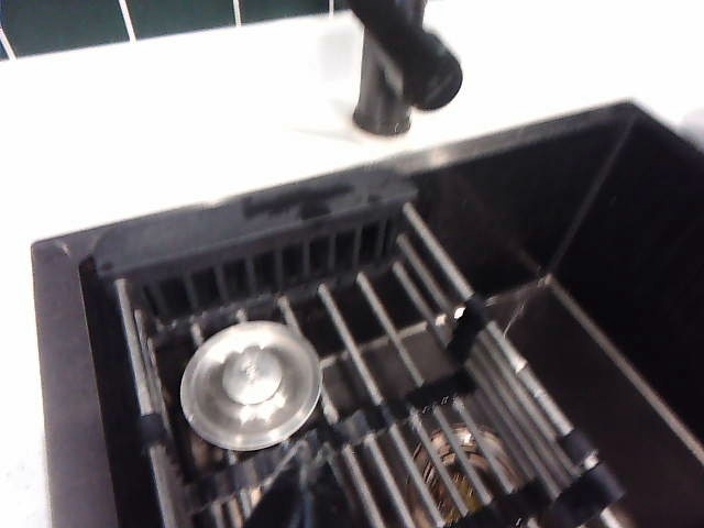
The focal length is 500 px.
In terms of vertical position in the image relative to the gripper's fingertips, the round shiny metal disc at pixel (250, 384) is further up.
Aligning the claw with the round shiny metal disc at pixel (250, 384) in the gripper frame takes 6cm left and 13cm down.
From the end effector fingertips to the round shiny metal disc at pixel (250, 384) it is 22cm.
